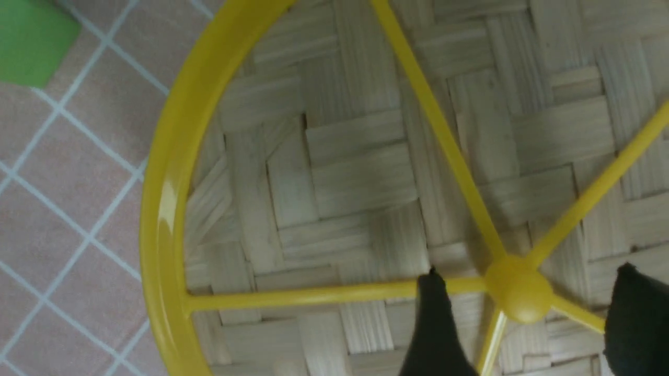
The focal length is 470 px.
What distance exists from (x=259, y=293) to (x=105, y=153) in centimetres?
10.9

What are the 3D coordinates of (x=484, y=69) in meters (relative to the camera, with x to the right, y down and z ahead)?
(0.059, -0.054, 0.202)

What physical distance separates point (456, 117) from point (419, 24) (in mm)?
43

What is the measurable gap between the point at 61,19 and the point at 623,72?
0.253 meters

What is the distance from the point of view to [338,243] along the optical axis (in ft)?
0.690

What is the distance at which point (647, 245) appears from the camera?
8.04 inches

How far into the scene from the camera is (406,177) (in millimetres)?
206

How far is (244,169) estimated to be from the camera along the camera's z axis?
0.687 ft

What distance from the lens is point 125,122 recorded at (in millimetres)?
238

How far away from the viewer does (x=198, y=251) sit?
0.702ft

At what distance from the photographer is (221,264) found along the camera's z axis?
21.4cm

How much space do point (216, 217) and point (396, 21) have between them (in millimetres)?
116

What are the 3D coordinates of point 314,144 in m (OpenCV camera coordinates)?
(-0.013, -0.023, 0.208)

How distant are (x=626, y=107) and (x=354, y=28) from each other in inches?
4.82

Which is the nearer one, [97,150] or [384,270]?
[384,270]

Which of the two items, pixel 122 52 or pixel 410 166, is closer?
pixel 410 166

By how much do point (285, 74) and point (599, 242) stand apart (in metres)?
0.153

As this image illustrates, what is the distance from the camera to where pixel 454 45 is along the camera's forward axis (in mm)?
202

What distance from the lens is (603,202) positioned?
0.667 ft

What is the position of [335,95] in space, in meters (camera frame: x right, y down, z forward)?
(-0.004, -0.044, 0.205)

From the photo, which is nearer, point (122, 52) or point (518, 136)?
point (518, 136)
